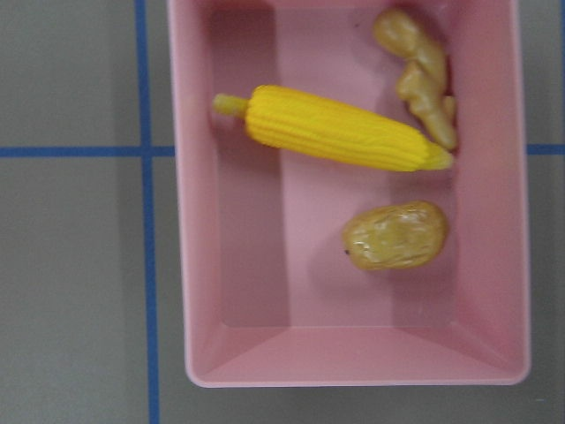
The physical length of the corn located at (341,130) comes to roughly 0.214 m.
From the camera's viewpoint, the closer of the corn located at (341,130) and the bin located at (291,266) is the corn.
The corn located at (341,130) measures 0.048 m across.
